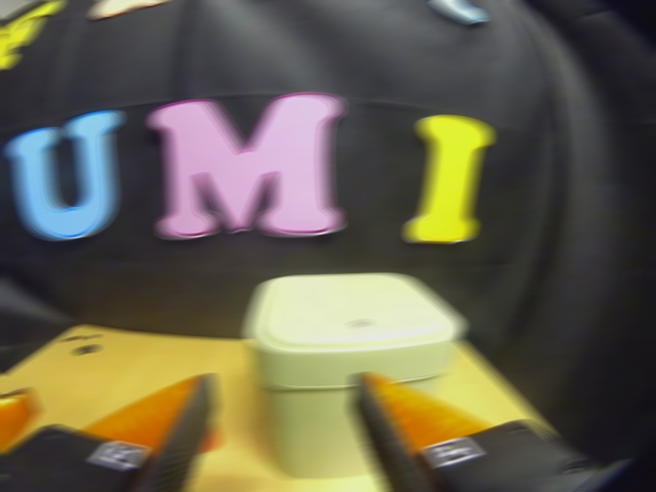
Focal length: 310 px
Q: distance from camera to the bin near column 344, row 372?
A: approx. 221 mm
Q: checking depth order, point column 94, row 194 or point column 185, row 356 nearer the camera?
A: point column 94, row 194
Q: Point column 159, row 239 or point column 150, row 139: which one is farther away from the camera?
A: point column 159, row 239
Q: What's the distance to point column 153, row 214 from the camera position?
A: approx. 501 mm
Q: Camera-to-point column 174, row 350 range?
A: approx. 616 mm
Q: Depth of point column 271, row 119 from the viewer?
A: approx. 470 mm
